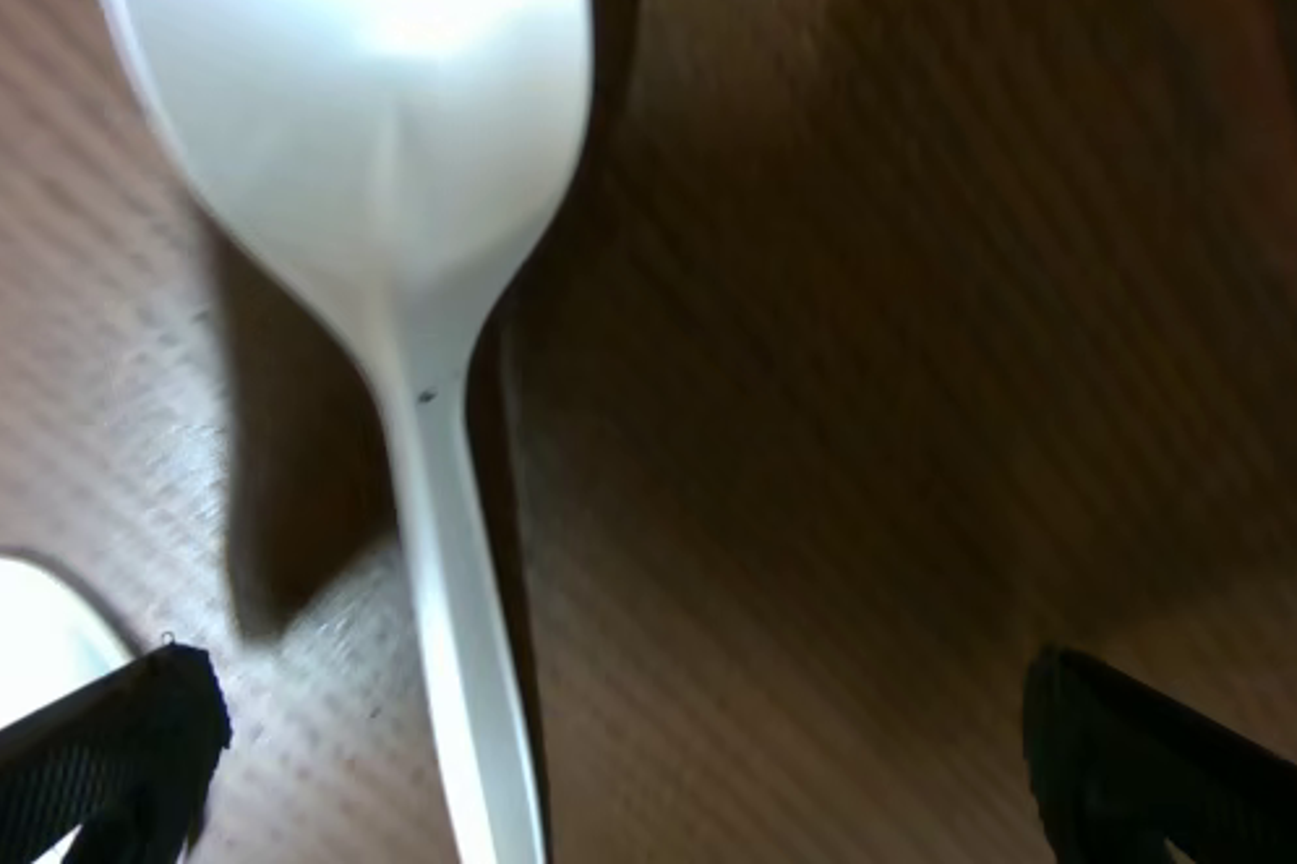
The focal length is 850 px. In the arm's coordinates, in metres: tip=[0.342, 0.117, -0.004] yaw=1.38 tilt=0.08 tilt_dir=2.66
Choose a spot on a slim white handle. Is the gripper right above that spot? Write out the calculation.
Slim white handle: pixel (481, 734)
Spot straight below the gripper: (602, 641)
Error right in the image ≈ -0.015 m
Error up in the image ≈ -0.015 m
Image right, in the arm's axes = (cos(yaw), sin(yaw)) = (cos(1.38), sin(1.38)) = (0.190, 0.982)
Image up, in the arm's axes = (-sin(yaw), cos(yaw)) = (-0.982, 0.190)
Move = error right · image right + error up · image up = -0.015 · (0.190, 0.982) + (-0.015) · (-0.982, 0.190) = (0.012, -0.018) m
New position = tip + move = (0.342, 0.117) + (0.012, -0.018) = (0.354, 0.099) m
Distance to move = √(0.012² + (-0.018)²) = 0.022 m
Lined up (within 0.02 m)? 0.022 ≥ 0.02, so no
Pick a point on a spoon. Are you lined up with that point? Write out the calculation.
Spoon: pixel (358, 56)
Spot straight below the gripper: (602, 641)
Error right in the image ≈ -0.022 m
Error up in the image ≈ 0.066 m
Image right, in the arm's axes = (cos(yaw), sin(yaw)) = (cos(1.38), sin(1.38)) = (0.190, 0.982)
Image up, in the arm's axes = (-sin(yaw), cos(yaw)) = (-0.982, 0.190)
Move = error right · image right + error up · image up = -0.022 · (0.190, 0.982) + 0.066 · (-0.982, 0.190) = (-0.069, -0.009) m
New position = tip + move = (0.342, 0.117) + (-0.069, -0.009) = (0.273, 0.108) m
Distance to move = √((-0.069)² + (-0.009)²) = 0.070 m
Lined up (within 0.02 m)? 0.070 ≥ 0.02, so no
